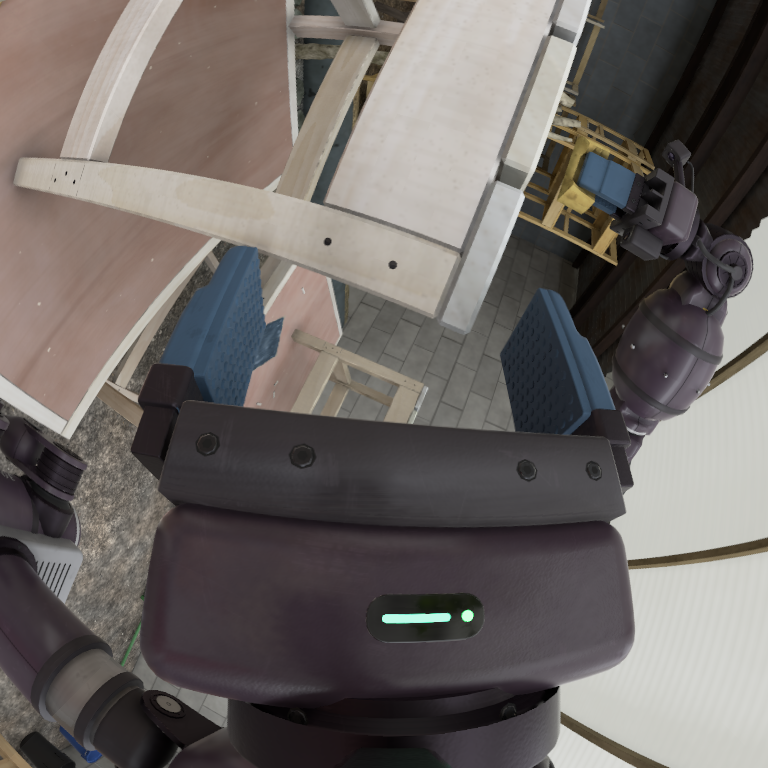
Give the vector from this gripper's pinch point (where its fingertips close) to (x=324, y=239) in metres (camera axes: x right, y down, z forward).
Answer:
(-0.027, -0.027, 0.004)

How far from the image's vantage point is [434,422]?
286.1cm

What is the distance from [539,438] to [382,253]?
0.088 metres

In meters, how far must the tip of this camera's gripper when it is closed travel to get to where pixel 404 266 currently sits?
0.015

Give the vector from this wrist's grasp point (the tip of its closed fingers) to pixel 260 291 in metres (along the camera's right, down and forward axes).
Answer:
(-0.046, -0.003, -0.010)

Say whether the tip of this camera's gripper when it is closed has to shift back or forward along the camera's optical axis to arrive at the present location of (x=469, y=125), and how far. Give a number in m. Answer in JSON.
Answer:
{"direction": "back", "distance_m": 0.018}

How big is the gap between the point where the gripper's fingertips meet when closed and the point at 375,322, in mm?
3143

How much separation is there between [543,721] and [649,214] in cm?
35.6

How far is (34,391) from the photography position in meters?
0.288

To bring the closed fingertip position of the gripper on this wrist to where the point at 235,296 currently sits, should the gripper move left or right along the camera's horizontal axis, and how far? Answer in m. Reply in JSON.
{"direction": "left", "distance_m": 0.045}

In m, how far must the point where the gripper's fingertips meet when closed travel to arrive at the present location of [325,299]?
1.040

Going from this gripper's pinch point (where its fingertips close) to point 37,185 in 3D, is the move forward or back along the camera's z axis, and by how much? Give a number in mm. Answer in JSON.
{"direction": "forward", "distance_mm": 35}

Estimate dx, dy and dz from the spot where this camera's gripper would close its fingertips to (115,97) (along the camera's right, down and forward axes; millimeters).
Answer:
(-175, -155, 11)

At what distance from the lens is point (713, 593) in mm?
1193

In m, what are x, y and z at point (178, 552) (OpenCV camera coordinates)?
(-0.033, 0.027, 0.048)

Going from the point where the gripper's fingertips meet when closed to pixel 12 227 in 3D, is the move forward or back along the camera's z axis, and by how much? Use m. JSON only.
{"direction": "forward", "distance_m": 0.066}

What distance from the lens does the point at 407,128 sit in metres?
0.115

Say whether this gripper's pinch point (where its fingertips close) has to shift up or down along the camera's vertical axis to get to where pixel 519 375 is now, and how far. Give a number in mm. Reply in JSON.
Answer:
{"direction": "down", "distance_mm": 25}

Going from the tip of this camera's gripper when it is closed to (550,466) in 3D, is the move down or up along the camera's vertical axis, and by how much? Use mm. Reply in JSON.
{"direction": "down", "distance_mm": 45}

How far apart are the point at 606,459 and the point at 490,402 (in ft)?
9.939
